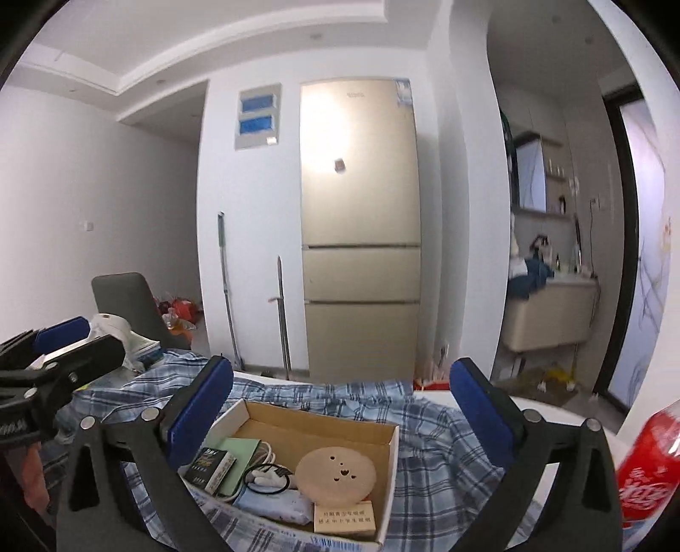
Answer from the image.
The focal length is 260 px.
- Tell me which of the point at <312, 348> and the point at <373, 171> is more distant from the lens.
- The point at <312, 348>
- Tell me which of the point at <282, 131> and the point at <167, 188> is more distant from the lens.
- The point at <167, 188>
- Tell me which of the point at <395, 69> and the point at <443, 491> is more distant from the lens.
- The point at <395, 69>
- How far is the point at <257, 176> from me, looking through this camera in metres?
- 1.60 meters
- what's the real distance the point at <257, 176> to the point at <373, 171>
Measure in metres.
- 0.92 meters
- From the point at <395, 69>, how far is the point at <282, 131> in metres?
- 0.93 meters
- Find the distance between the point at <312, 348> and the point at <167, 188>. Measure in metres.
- 2.87 meters
